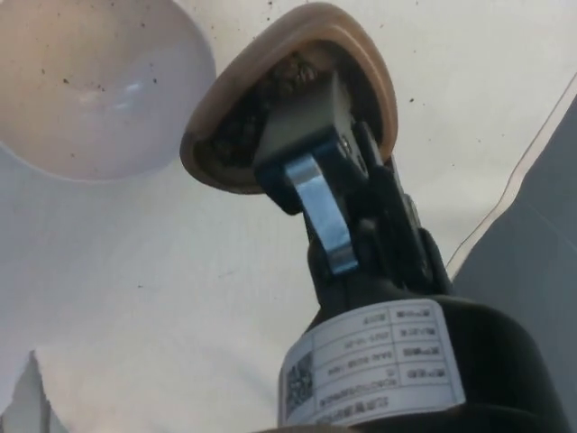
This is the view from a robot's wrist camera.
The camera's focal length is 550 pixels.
Between the spot at (54, 385) and the spot at (14, 145), the one more in the foreground is the spot at (14, 145).
Measured in 3D, the distance from the spot at (94, 299) to the spot at (38, 407) is 13.7 cm.
The distance from the spot at (14, 145) to the spot at (54, 385) is 28.4 cm.
A straight line from the spot at (100, 332) to the spot at (537, 103) would be 42.9 cm long.
Seen from the camera, the spot at (100, 332) lies at a depth of 47.3 cm.
The distance from the camera to the spot at (3, 176) comes out to 35.3 cm.
The spot at (38, 407) has a depth from the camera of 50.1 cm.
The z-distance from the camera to the spot at (94, 299) is 44.7 cm.
